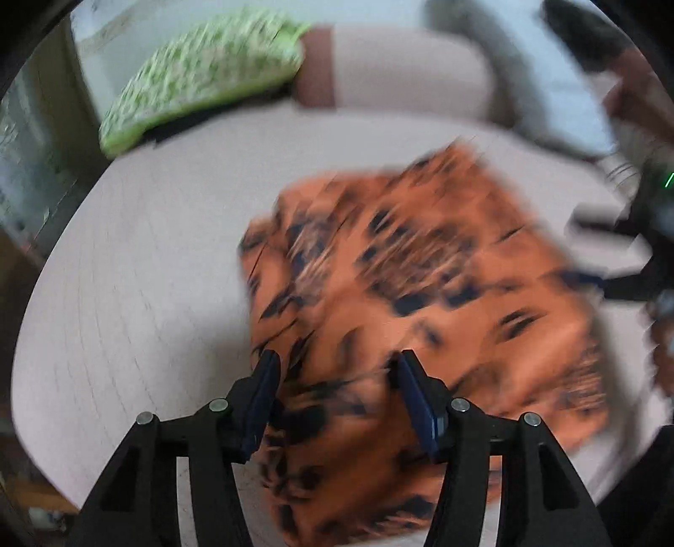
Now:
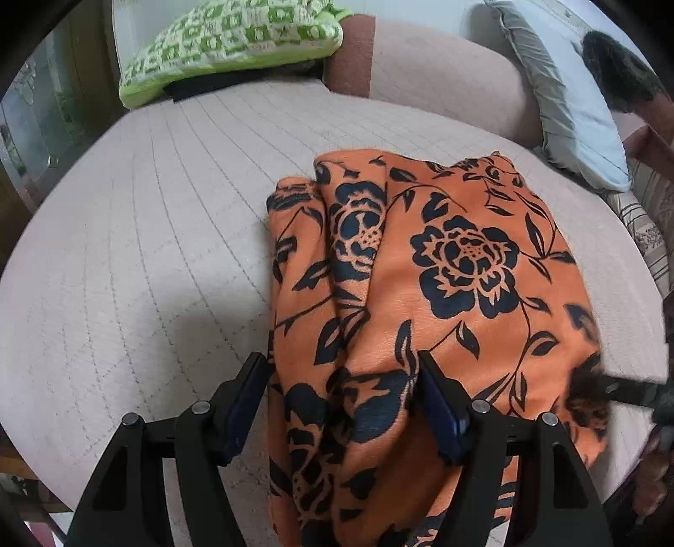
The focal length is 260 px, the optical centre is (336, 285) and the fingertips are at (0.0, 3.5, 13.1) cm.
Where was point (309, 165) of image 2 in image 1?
[275, 199]
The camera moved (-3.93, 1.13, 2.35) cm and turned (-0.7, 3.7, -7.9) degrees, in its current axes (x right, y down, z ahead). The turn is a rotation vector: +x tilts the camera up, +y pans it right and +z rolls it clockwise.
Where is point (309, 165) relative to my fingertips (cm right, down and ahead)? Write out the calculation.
In image 1: (275, 199)
Lens distortion: small
Corrected for the turn = (275, 199) rotated by (0.7, -3.7, 7.9) degrees = (270, 185)
Shift in x = 270 - 309 = -39 px
Pixels from centre = 270 - 336 = -66 px
Depth = (focal length * move right - pixels from centre * move ahead) / shift = (260 * (-3.93) - (-66) * 2.35) / (-39) = (-1021.8 - (-155.1)) / (-39) = -866.7 / (-39) = 22.2 cm
Right of the camera: about -2.5 cm
Down from the camera: about -11.2 cm
From the fingertips = (right, down, depth) - fingertips = (-2.5, -11.2, 22.2) - (0.0, 3.5, 13.1) = (-2.5, -14.7, 9.1) cm
Between the fingers? no
